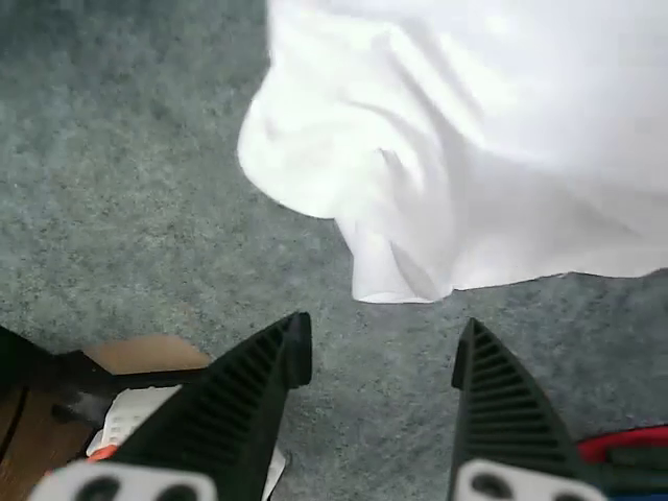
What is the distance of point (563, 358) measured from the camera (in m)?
0.235

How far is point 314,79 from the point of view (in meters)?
0.177

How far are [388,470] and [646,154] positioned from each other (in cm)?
20.7

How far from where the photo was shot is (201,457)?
8.2 centimetres

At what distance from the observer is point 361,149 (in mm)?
187

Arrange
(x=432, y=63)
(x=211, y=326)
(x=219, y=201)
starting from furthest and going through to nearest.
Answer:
(x=211, y=326) → (x=219, y=201) → (x=432, y=63)

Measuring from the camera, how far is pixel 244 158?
0.625 ft

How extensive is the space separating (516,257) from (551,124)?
0.192 ft

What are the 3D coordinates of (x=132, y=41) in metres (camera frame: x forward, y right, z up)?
(0.172, -0.078, 0.077)

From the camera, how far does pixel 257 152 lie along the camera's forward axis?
18.9 centimetres

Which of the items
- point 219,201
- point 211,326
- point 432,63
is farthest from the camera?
point 211,326

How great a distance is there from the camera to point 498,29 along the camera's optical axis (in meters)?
0.166

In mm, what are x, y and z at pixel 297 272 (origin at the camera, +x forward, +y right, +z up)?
(217, -22, -10)

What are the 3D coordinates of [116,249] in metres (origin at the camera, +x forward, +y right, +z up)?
(0.213, -0.103, 0.000)

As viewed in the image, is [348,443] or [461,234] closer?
[461,234]

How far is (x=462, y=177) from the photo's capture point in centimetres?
19.2

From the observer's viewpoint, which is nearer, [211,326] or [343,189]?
[343,189]

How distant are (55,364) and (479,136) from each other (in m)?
0.235

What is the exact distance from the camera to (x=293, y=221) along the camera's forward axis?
0.205m

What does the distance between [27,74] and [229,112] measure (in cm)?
7.6

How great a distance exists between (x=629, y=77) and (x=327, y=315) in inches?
6.19

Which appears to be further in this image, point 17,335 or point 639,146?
point 17,335

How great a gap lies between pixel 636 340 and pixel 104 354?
268 millimetres
